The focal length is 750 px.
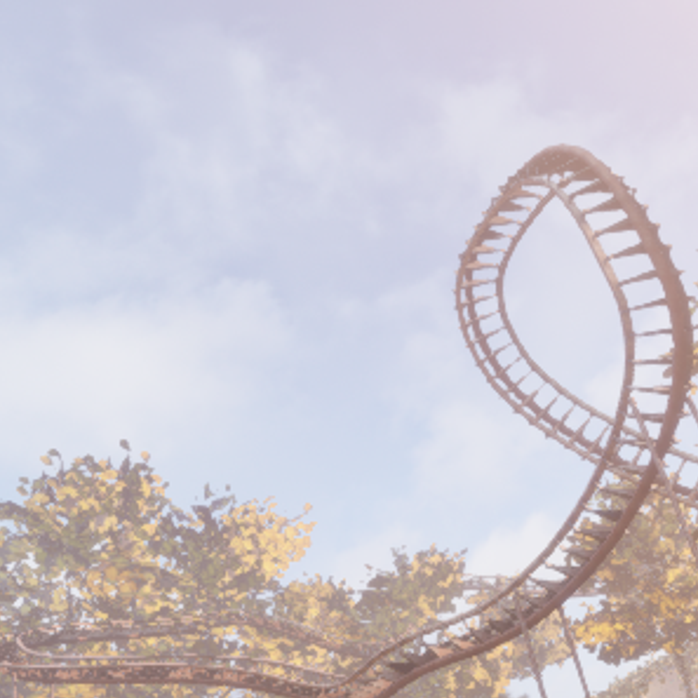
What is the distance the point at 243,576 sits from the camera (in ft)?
230

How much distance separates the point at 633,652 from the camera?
39217 mm

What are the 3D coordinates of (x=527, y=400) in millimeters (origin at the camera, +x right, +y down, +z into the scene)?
(7921, 2316, 31945)

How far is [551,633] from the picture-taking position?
227ft

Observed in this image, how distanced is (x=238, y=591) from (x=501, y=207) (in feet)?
180

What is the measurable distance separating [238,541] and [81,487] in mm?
19266

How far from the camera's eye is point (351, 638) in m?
60.5

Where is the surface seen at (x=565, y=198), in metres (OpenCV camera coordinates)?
(6.68, -4.55, 22.36)

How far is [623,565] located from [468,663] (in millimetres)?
22237

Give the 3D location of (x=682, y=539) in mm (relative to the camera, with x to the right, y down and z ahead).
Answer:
(21553, 12334, 45194)

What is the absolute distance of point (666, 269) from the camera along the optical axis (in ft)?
64.7

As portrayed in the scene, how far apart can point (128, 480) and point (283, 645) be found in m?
22.6

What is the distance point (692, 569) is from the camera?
41597 millimetres

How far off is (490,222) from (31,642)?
43.3 m

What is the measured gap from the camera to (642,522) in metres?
41.2

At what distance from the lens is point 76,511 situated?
75.4m

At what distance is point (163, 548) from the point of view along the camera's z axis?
70680mm
